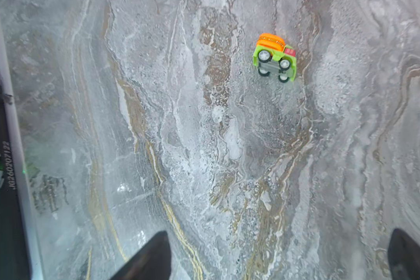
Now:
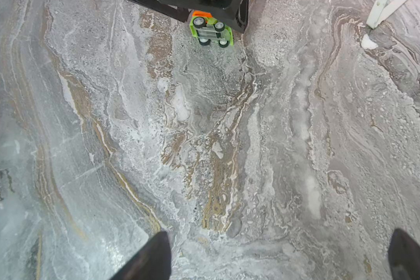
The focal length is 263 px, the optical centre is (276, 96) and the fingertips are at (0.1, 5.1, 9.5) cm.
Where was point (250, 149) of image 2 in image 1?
[298, 206]
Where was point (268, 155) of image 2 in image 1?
[317, 216]
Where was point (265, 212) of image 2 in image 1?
out of view
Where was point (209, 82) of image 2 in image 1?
[264, 120]
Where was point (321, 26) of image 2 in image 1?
[388, 75]
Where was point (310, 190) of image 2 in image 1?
[355, 266]
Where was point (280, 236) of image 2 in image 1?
out of view
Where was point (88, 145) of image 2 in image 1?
[139, 168]
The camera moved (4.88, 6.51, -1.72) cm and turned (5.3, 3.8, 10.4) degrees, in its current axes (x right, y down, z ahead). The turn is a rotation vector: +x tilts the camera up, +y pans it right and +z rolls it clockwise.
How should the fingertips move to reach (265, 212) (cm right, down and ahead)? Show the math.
Same point in image 1: out of view, so can't triangulate
Depth ≈ 22.7 cm
Right of the camera ≈ -1.0 cm
Down from the camera ≈ 9.3 cm
Offset = (right, down, depth) - fingertips = (-1.0, 9.3, 22.7) - (0.1, 5.1, 9.5) = (-1.1, 4.2, 13.2) cm
Would the fingertips close on that exact spot? no
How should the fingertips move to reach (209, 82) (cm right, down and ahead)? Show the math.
Same point in image 1: (264, 120)
Lens distortion: small
Without the rotation = (264, 120) rotated by (-5.3, -3.8, -10.4) degrees = (253, 148)
Disparity in y = 148 - 82 = 66 px
Pixels from centre = 148 - 96 = 52 px
Depth = (focal length * move down - pixels from centre * move ahead) / disparity = (263 * 6.51 - 52 * (-1.72)) / 66 = (1712.13 - (-89.44)) / 66 = 1801.57 / 66 = 27.3 cm
Right of the camera = (x - centre x) * depth / focal length = (209 - 276) * 27.3 / 263 = -7.0 cm
Down from the camera = (y - centre y) * depth / focal length = (82 - 96) * 27.3 / 263 = -1.5 cm
Offset = (right, down, depth) - fingertips = (-7.0, -1.5, 27.3) - (0.1, 5.1, 9.5) = (-7.1, -6.6, 17.8) cm
Would the fingertips close on that exact spot? no
